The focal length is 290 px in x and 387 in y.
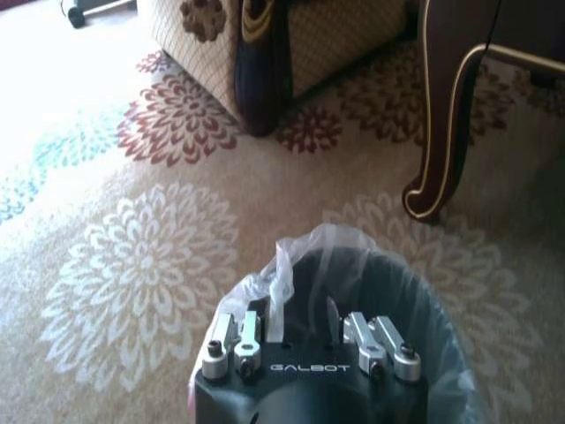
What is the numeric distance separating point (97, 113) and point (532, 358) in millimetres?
1381

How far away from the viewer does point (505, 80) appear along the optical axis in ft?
3.341

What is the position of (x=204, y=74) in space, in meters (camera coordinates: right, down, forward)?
(-0.270, -0.340, 0.935)

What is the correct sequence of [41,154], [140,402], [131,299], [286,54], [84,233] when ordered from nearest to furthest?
[140,402] < [131,299] < [84,233] < [286,54] < [41,154]

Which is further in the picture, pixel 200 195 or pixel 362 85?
pixel 362 85

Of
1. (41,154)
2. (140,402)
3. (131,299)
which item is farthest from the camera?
(41,154)

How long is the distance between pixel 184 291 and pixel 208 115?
1.837ft

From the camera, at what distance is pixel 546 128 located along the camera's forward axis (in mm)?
877

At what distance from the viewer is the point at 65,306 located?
636 mm

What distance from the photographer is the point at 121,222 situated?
767 mm

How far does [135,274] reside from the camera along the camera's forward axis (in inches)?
26.35

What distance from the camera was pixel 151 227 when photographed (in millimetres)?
748

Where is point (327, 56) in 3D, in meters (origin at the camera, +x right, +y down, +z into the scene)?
(0.135, -0.396, 0.963)

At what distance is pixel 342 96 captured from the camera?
1.029 metres

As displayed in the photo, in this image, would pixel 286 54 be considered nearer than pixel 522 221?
No

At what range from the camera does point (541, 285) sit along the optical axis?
1.897 ft

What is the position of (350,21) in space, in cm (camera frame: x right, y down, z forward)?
(21.3, -48.3, 96.1)

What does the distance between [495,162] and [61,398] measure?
111.8 centimetres

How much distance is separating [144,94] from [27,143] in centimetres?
41.5

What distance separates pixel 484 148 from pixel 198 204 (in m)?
0.844

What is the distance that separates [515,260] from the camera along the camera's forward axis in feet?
2.025

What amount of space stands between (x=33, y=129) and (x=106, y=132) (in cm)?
30.5

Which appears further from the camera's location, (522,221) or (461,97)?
(522,221)
